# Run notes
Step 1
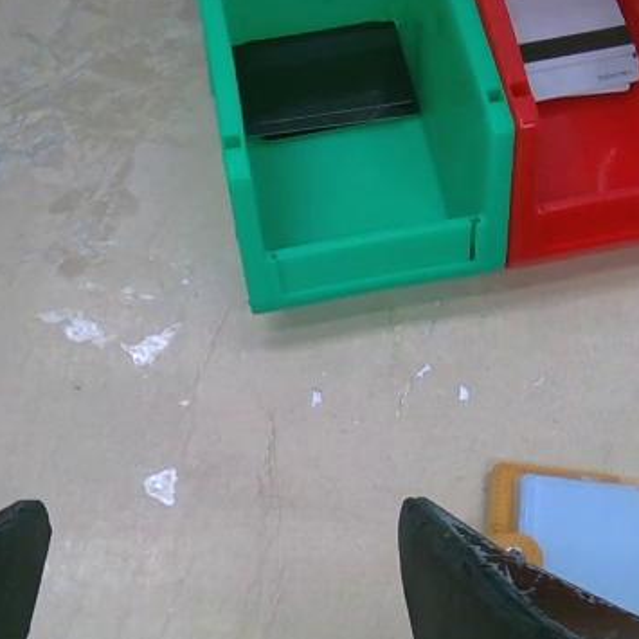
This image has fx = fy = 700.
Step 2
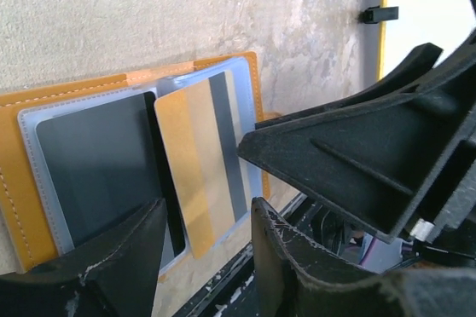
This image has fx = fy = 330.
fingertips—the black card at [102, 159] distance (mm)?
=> That's about 49 mm.
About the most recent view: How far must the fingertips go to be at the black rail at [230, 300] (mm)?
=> It's 108 mm.
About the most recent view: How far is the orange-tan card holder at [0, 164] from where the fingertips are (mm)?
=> 80 mm in a straight line.
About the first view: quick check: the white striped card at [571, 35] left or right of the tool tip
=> That's right.
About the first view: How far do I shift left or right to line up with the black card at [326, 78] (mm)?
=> 47 mm to the right, roughly.
